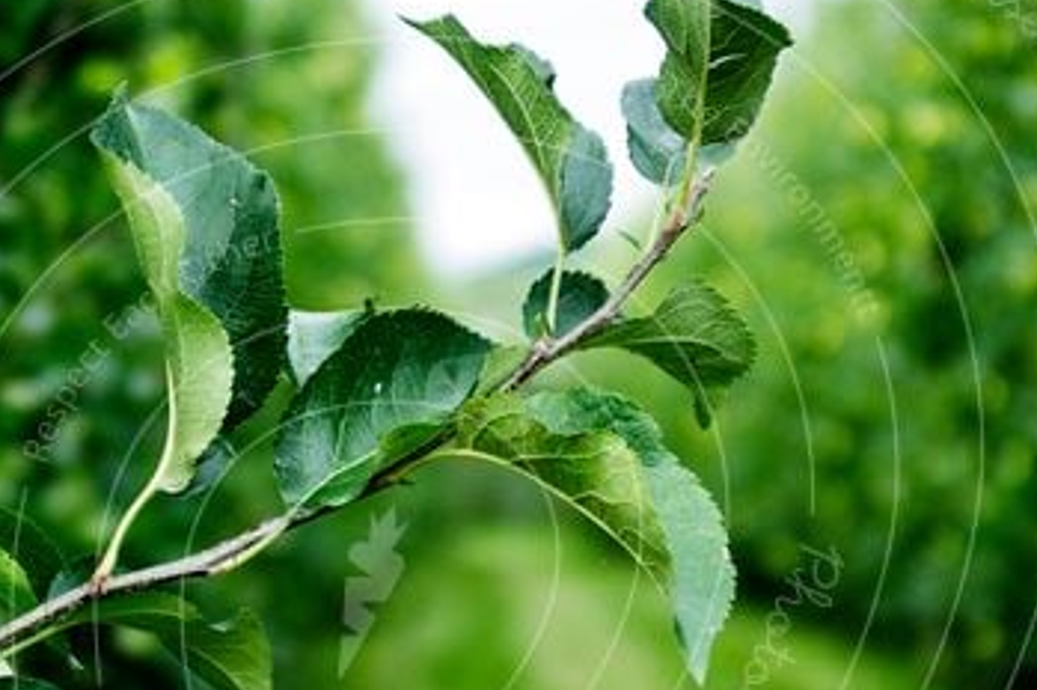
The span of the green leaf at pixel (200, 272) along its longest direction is one hundred millimetres.
